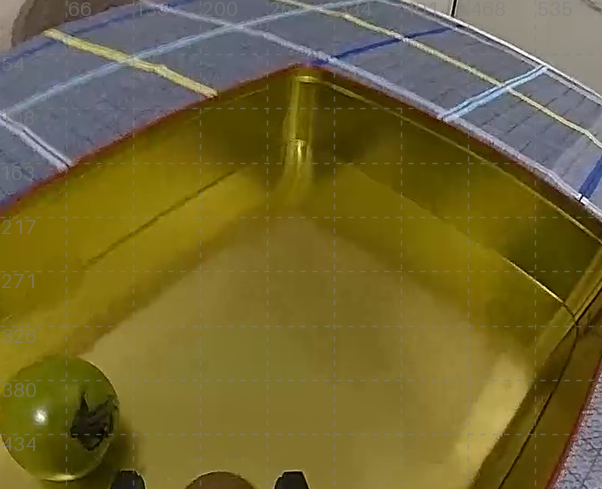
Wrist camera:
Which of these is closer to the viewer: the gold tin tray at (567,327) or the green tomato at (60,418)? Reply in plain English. The green tomato is closer to the camera.
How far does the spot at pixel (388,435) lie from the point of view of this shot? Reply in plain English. Estimated at 15.3 centimeters.
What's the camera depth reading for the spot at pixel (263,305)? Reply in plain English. Close to 18.5 centimeters.
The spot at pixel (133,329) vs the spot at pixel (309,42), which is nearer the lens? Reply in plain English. The spot at pixel (133,329) is closer.
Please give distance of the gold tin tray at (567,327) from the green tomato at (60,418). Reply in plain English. Best guess: 20.2 centimeters.
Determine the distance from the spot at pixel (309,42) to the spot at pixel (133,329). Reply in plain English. ~30.4 centimeters
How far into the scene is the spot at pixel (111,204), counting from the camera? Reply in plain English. It's roughly 18.4 centimeters from the lens.
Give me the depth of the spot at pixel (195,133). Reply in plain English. Roughly 20.3 centimeters.
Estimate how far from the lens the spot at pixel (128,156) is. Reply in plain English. That's 17.8 centimeters.
